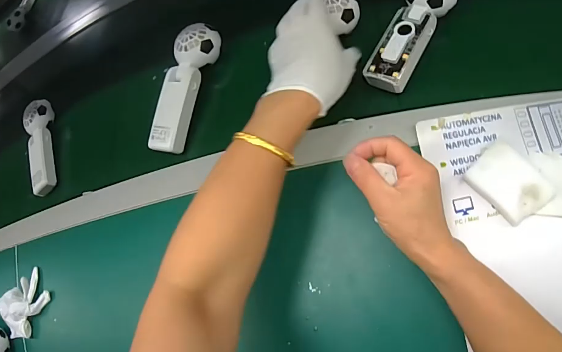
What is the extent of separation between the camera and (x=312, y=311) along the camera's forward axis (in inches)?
14.22

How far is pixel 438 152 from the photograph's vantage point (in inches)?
14.21

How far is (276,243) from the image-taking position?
0.392 m

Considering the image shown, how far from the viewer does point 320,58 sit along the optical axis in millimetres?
354

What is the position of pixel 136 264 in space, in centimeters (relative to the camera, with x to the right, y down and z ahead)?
(-19.4, 10.7, 45.3)

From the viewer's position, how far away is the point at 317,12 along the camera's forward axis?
15.02 inches

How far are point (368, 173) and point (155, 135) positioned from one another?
277mm

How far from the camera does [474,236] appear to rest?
330 mm

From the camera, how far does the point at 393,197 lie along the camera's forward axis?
0.300 m

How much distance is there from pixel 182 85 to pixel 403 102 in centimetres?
26.8

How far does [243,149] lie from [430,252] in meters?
0.177

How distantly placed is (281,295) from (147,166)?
0.772ft

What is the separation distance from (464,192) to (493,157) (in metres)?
0.048

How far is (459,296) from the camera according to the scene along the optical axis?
0.912 ft

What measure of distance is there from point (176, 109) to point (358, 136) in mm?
225

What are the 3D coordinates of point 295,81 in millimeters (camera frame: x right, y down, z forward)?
(11, -89, 347)

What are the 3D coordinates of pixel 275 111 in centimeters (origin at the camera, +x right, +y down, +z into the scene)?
(-0.6, -5.6, 32.3)

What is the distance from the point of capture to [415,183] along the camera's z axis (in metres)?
0.291
